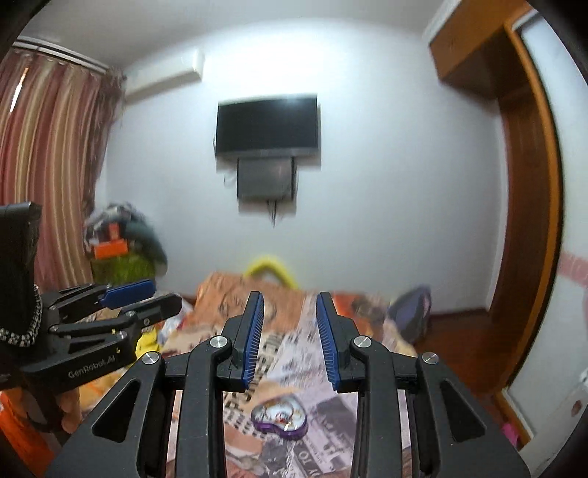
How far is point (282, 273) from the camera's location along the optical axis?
1641 mm

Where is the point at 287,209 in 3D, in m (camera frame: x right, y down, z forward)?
(0.005, -0.234, 1.577)

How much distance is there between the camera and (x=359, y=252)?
157.1cm

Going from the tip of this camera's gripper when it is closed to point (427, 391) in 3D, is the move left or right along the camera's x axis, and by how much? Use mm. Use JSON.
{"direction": "right", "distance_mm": 41}

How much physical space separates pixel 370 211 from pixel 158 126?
1879mm

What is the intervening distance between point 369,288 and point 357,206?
0.620 meters

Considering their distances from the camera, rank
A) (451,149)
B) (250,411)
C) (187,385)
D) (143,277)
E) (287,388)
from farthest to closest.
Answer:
(143,277) > (451,149) > (287,388) > (250,411) > (187,385)

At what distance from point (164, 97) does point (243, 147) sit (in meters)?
1.020

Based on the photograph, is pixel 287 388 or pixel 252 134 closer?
pixel 287 388

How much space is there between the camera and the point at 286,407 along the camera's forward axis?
13.66 inches

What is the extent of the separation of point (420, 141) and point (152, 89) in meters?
2.328

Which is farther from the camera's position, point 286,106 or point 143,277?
point 143,277

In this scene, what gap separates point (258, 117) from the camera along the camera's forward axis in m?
1.410

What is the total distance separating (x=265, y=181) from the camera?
148.2 cm

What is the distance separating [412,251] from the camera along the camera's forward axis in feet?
4.987

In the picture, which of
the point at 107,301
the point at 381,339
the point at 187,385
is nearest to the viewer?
the point at 187,385

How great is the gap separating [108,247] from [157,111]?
124.3 centimetres

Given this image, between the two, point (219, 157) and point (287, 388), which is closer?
point (287, 388)

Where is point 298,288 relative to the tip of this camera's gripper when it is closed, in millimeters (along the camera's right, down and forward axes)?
(87, 301, 1540)

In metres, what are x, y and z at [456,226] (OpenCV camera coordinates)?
(1.352, -0.133, 1.437)

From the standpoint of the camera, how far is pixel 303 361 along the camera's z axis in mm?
509

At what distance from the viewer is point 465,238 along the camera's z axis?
56.79 inches

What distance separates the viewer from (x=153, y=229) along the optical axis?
5.526ft

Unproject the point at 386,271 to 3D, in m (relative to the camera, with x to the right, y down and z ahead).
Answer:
(0.744, 0.207, 1.570)

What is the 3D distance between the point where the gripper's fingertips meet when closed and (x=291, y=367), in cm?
43.9

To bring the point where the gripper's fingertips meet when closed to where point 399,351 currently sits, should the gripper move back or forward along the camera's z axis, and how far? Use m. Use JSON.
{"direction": "forward", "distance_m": 0.453}

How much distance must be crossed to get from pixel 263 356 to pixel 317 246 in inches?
44.92
